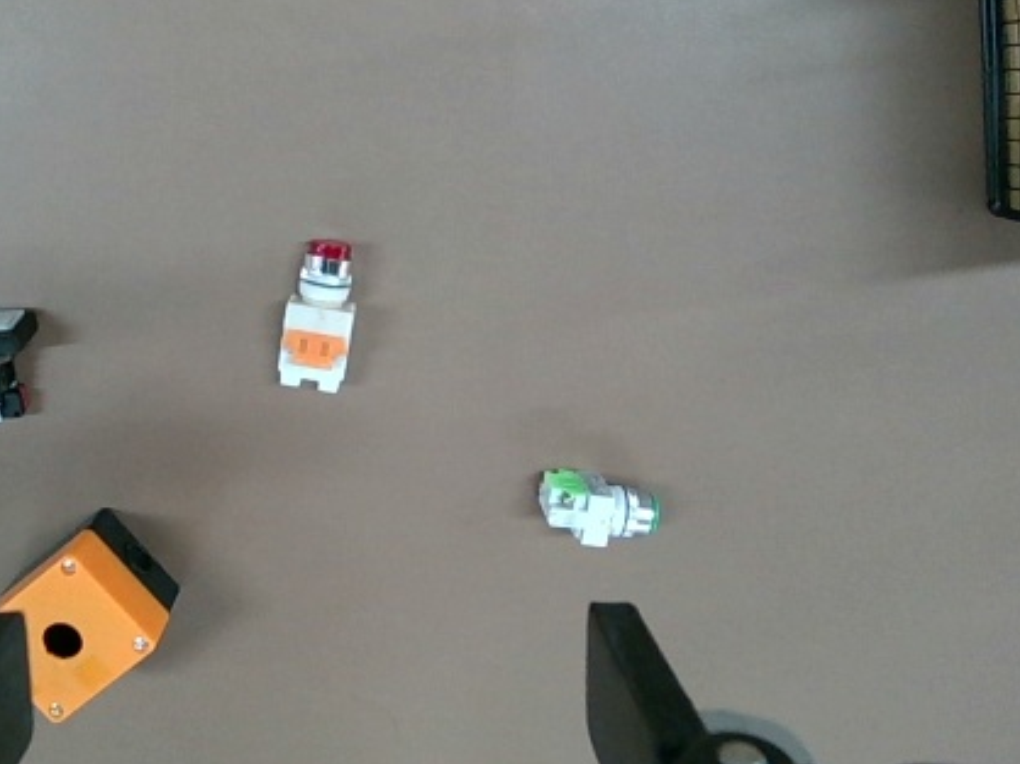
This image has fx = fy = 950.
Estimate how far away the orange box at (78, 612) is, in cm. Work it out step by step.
Real size ≈ 7.5 cm
Opposite edges: (40, 567), (128, 670)
Size in the image = sqrt((128 - 40)^2 + (670 - 567)^2) = 135 px
Depth = focal length * real size / size in the image = 950 * 7.5 / 135 = 52.8 cm
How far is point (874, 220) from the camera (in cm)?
52.4
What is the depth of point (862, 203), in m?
0.52
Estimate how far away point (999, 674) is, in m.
0.58
